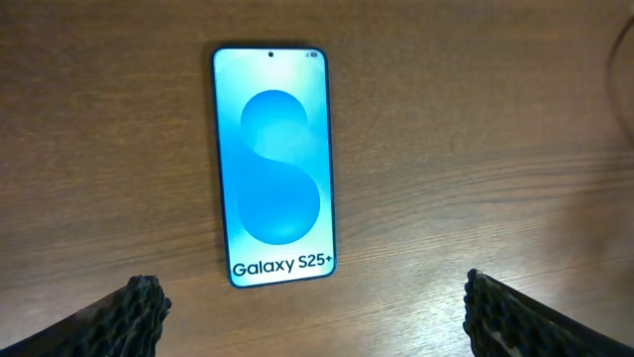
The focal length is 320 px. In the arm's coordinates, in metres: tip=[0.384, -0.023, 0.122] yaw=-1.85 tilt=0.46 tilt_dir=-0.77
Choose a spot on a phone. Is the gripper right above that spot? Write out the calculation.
Phone: at (273, 142)
Going straight down, the gripper lands at: (273, 218)
Offset right in the image ~ 0.000 m
Offset up in the image ~ 0.051 m
Image right, in the arm's axes = (cos(yaw), sin(yaw)) = (cos(-1.85), sin(-1.85)) = (-0.276, -0.961)
Image up, in the arm's axes = (-sin(yaw), cos(yaw)) = (0.961, -0.276)
Move = offset right * image right + offset up * image up = 0.000 * (-0.276, -0.961) + 0.051 * (0.961, -0.276) = (0.049, -0.014) m
New position = tip + move = (0.384, -0.023) + (0.049, -0.014) = (0.433, -0.037) m
Distance to move = sqrt(0.049**2 + (-0.014)**2) = 0.051 m
Lined up (within 0.02 m)? 0.051 >= 0.02, so no
